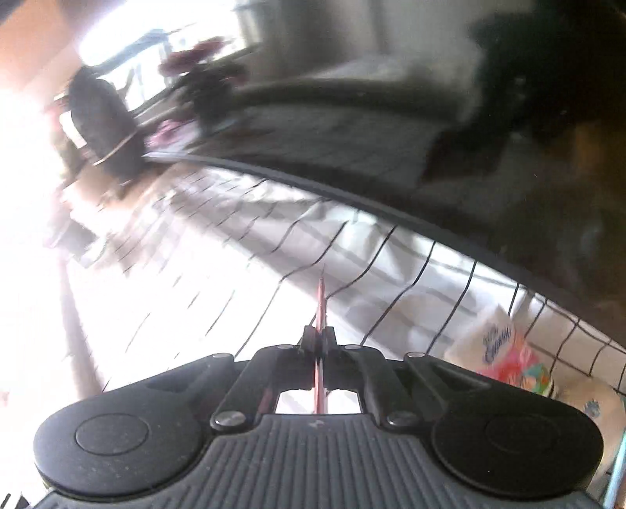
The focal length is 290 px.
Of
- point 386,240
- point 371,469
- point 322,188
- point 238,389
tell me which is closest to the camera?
point 371,469

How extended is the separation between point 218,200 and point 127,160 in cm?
31.1

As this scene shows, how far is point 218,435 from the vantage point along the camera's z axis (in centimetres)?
5.2

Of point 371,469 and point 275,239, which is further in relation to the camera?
point 275,239

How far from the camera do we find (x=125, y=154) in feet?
1.583

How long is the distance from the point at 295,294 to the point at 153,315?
0.261m

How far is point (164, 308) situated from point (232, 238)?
14.0 cm

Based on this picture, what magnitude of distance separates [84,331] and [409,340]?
606mm

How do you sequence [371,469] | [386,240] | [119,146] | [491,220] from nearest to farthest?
1. [371,469]
2. [491,220]
3. [386,240]
4. [119,146]

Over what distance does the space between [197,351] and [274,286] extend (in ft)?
0.434

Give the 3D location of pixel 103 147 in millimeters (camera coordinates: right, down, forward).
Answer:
(-465, -259, 463)

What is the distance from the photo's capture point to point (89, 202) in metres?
0.620

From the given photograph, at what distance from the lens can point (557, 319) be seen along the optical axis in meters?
0.195

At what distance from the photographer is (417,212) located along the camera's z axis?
19.0 centimetres

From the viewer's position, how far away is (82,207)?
22.56 inches

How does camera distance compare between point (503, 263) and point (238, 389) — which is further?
point (503, 263)

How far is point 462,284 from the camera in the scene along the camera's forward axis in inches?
9.62

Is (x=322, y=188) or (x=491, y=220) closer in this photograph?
(x=491, y=220)

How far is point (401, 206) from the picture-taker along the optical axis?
7.82 inches

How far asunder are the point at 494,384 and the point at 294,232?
27.1cm

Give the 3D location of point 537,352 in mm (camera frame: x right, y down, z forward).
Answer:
(200, 78, 202)

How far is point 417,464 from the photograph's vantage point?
0.042m

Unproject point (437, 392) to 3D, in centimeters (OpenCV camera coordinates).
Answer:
(3.0, 3.1, 6.4)
